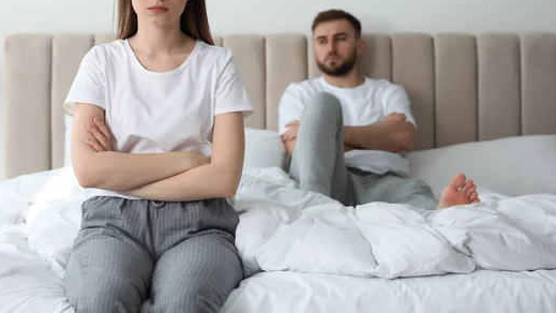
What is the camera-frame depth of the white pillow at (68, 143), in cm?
278.3
